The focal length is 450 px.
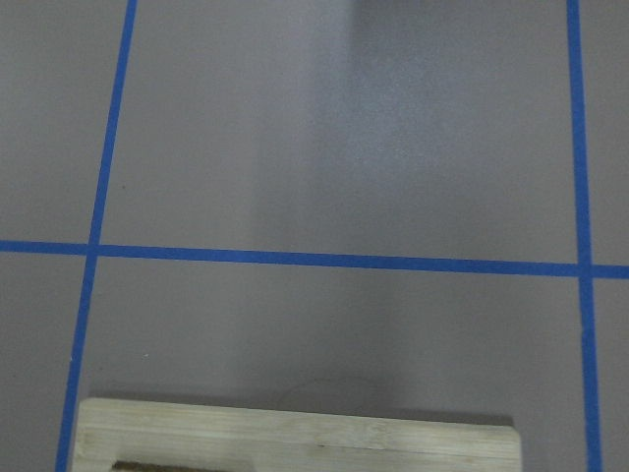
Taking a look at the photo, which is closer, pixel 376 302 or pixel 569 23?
pixel 376 302

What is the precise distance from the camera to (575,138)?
1.220 feet

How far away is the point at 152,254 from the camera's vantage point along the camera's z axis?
0.397m

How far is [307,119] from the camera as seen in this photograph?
404 millimetres

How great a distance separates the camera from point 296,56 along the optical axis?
16.46 inches

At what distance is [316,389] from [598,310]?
22.4 centimetres

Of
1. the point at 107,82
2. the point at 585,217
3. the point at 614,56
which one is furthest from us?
the point at 107,82

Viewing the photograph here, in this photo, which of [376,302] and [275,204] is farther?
[275,204]

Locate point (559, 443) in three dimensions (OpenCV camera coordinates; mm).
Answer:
(178, 153, 330)

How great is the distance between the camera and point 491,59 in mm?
394

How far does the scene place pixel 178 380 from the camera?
1.222 feet

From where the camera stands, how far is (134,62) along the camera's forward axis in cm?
43.8

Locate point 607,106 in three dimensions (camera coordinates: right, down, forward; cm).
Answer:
(24.1, -10.6, 37.4)

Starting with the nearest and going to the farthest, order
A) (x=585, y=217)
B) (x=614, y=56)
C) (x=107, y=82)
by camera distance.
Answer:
(x=585, y=217) < (x=614, y=56) < (x=107, y=82)

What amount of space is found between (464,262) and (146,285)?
10.51 inches

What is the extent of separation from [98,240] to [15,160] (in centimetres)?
12.3

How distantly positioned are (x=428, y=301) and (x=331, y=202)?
114mm

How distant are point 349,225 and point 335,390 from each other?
0.133 metres

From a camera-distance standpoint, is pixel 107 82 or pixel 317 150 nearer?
pixel 317 150

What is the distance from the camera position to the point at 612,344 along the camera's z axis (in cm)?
33.9

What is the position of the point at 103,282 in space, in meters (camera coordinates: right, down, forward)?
(-0.185, 0.042, 0.397)

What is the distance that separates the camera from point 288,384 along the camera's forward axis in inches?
14.22

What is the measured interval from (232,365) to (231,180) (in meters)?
0.158
